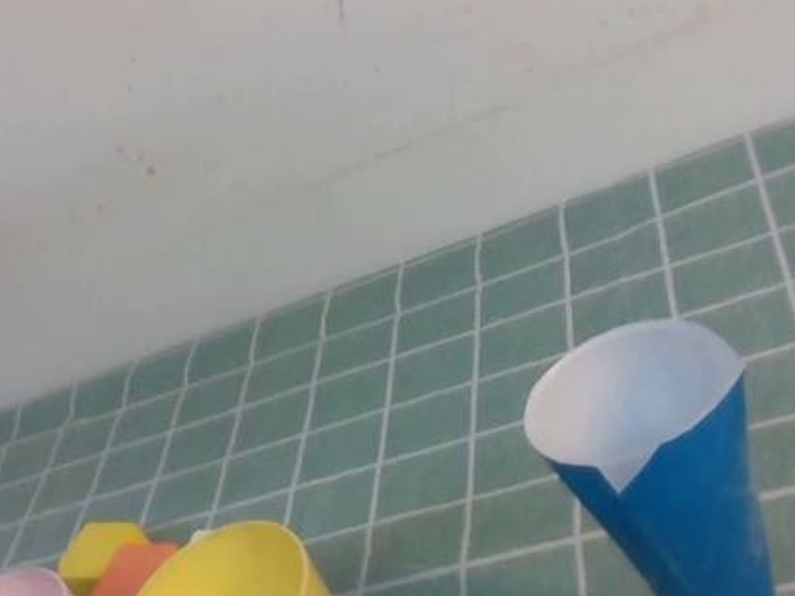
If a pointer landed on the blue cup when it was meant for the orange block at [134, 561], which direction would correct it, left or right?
left

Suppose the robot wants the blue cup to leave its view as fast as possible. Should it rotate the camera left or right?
left

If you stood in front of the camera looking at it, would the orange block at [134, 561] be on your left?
no

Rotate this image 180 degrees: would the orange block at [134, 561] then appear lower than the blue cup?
no

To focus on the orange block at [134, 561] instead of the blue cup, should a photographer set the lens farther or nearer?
farther

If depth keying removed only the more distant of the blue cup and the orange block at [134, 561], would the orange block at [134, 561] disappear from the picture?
yes

